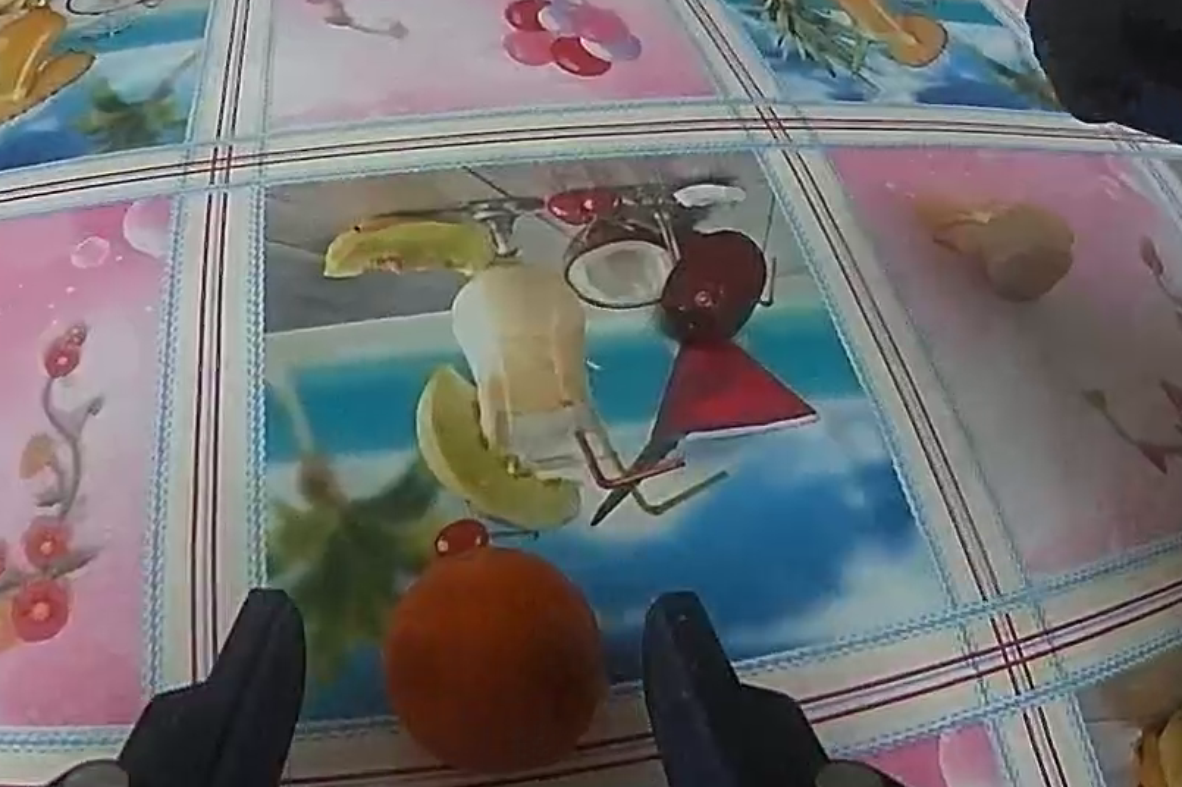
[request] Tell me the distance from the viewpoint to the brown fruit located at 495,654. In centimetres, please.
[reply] 11.7 centimetres
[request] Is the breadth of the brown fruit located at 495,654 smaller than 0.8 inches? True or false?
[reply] false
